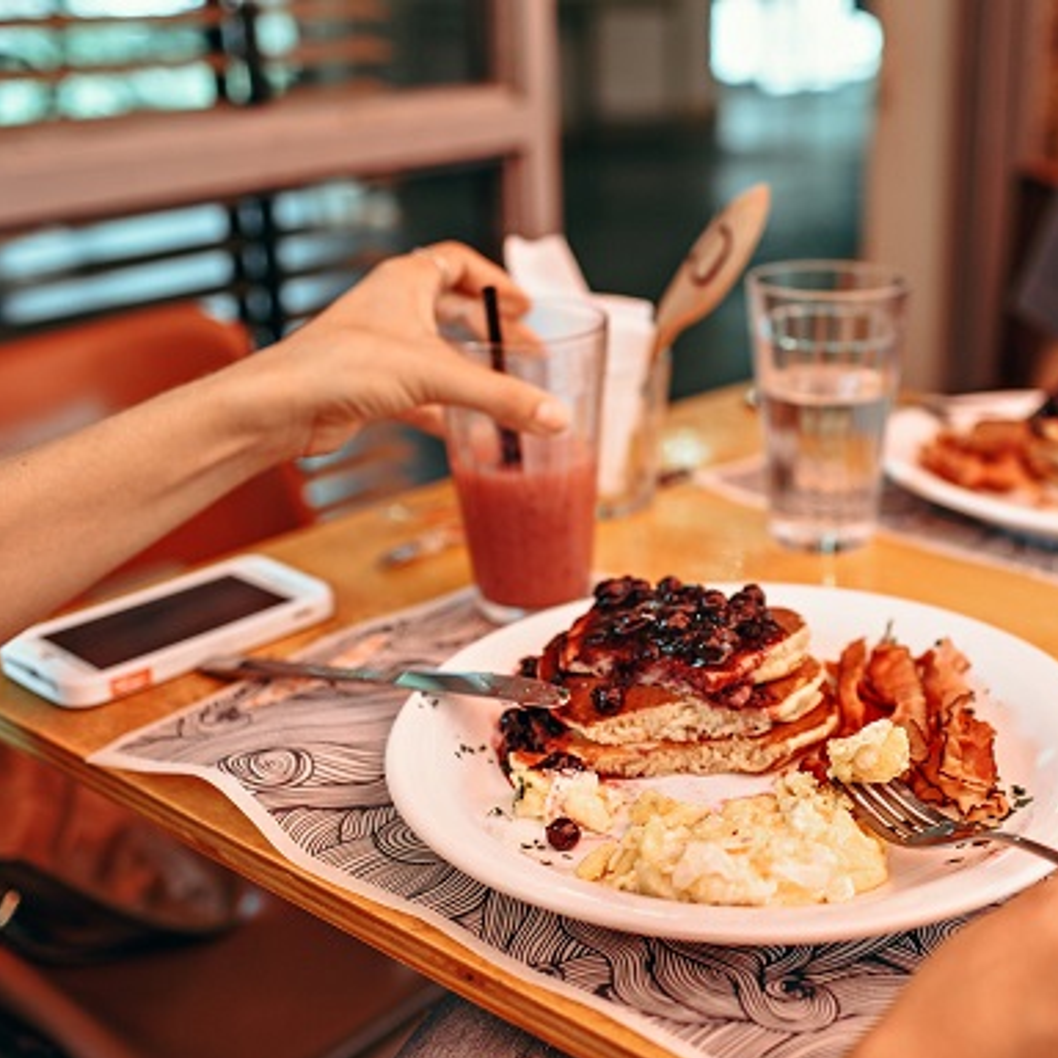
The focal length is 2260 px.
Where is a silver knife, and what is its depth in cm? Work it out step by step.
Position in the image: (400, 679)
Edge pixels: (199, 665), (566, 692)
Span in pixels = sqrt((566 - 199)^2 + (692 - 665)^2) = 368 px
True span: about 13.7 cm
Depth = focal length * true span / span in pixels = 2260 * 13.7 / 368 = 84.1 cm
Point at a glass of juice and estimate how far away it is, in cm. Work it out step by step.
Position in the image: (533, 469)
Edge pixels: (516, 618), (546, 298)
Span in pixels = sqrt((546 - 516)^2 + (618 - 298)^2) = 321 px
True span: about 13.7 cm
Depth = focal length * true span / span in pixels = 2260 * 13.7 / 321 = 96.5 cm
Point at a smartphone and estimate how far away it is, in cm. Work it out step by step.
Position in the image: (163, 629)
Edge pixels: (9, 676), (326, 585)
Span in pixels = sqrt((326 - 9)^2 + (676 - 585)^2) = 330 px
True span: about 13.7 cm
Depth = focal length * true span / span in pixels = 2260 * 13.7 / 330 = 93.8 cm
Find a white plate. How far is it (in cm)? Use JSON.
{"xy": [916, 888], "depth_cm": 74.1}
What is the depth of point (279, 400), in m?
0.875
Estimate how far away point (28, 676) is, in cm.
90.8
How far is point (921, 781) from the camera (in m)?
0.807
